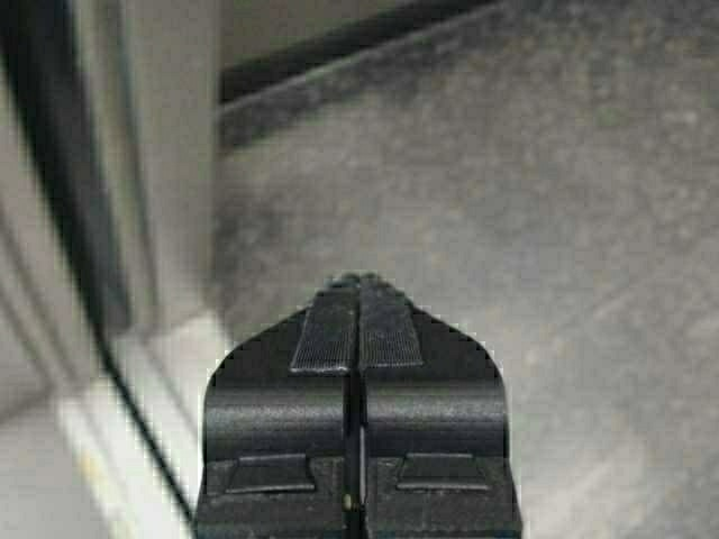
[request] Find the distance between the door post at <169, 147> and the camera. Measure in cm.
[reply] Around 62.7 cm.
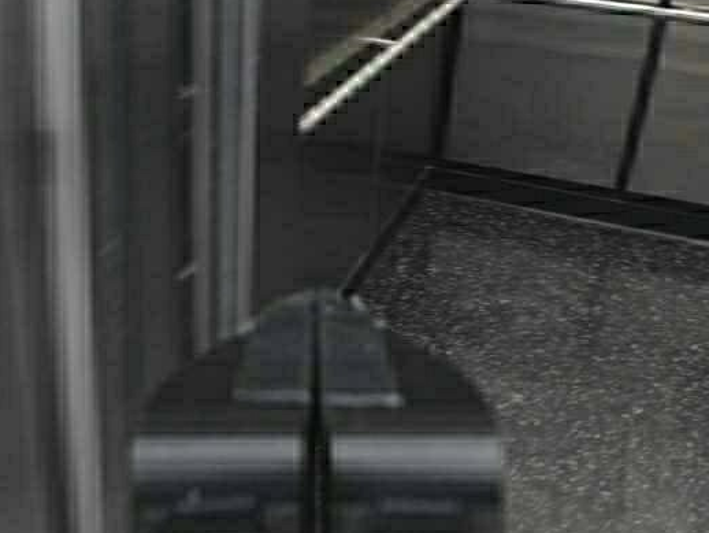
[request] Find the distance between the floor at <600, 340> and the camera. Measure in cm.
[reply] Around 169.4 cm.
